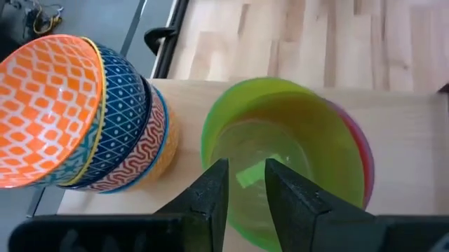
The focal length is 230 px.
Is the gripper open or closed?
Slightly open
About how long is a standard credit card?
A standard credit card is about 8.6 centimetres long.
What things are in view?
A stack of colourful patterned bowls, some nested green, yellow and pinkish cups or bowls, a wooden surface, a small bunch of what looks like keys, and black gripper fingers.
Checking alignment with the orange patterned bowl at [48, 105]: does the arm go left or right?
left
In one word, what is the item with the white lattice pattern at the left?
Bowl
